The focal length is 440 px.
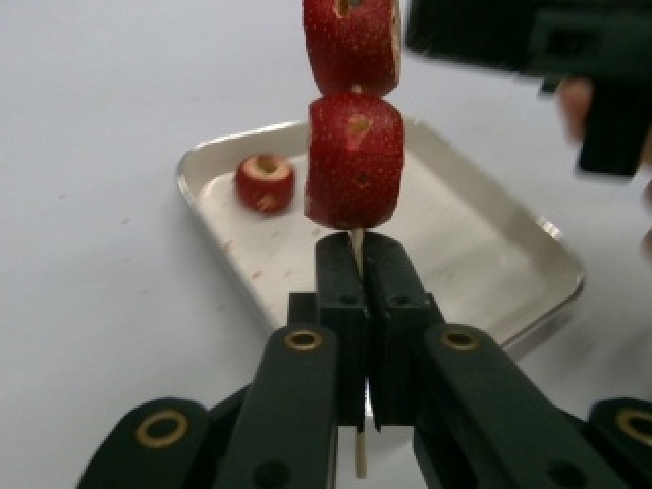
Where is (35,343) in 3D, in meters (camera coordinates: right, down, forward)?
(-0.099, 0.034, 0.146)

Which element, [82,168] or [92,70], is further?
[92,70]

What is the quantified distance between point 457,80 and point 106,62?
0.860ft

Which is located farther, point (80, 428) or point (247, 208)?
point (247, 208)

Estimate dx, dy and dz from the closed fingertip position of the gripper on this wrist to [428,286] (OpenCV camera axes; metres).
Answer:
(0.040, 0.011, 0.084)

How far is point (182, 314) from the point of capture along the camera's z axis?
166 mm

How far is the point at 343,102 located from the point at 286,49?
0.287m

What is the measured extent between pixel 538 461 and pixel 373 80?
0.237 feet

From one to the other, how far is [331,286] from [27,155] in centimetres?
19.7

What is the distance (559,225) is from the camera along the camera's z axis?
0.255 m

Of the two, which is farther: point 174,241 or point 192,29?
point 192,29

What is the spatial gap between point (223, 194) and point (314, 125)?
5.40 inches

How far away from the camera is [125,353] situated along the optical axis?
151 millimetres

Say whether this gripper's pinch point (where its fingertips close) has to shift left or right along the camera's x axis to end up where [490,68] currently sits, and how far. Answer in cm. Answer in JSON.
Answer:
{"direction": "right", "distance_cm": 4.8}

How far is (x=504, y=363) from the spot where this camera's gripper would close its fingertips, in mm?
56

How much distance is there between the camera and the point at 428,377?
2.53 inches

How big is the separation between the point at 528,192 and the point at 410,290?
0.227 metres

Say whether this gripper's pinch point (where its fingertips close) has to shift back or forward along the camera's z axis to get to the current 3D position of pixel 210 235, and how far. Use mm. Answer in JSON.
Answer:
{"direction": "forward", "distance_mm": 61}

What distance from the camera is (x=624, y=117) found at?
14.1 centimetres

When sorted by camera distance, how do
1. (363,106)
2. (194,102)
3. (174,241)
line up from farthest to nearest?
(194,102) > (174,241) > (363,106)

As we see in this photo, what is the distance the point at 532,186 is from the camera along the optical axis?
277 mm

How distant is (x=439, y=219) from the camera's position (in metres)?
0.232

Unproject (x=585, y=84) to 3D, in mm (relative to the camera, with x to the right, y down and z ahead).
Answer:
(83, -52, 145)

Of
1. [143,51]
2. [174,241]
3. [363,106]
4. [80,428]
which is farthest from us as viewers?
[143,51]

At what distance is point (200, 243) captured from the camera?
0.191 meters

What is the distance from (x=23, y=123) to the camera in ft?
0.723

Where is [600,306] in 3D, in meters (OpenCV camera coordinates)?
(0.132, 0.030, 0.217)
